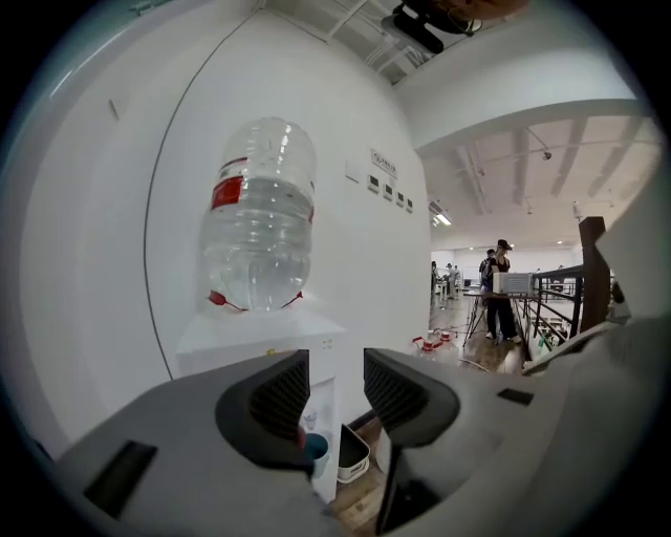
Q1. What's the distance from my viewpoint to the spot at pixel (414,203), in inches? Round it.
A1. Depth: 45 in.

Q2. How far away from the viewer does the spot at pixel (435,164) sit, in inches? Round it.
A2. That's 117 in.

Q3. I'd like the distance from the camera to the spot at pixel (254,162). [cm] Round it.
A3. I'd estimate 26 cm.

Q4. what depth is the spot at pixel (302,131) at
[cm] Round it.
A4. Maybe 33 cm.

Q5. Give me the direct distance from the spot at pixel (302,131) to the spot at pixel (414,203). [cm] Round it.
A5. 111 cm or so.

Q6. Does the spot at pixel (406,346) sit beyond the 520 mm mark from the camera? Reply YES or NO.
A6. YES

